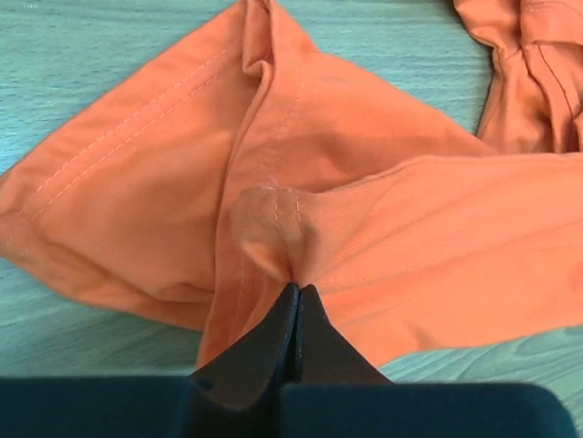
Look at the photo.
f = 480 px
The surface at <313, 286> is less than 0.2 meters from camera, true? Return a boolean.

true

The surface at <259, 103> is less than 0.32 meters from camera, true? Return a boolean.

true

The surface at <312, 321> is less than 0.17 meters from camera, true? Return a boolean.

true

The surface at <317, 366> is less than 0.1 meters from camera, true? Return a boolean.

true

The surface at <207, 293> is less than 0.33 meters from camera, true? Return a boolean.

true

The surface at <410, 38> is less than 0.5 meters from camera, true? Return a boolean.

true

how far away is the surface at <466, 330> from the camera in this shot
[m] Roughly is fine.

Around 0.23 meters.

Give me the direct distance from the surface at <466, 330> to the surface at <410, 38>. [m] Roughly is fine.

My estimate is 0.15 meters.

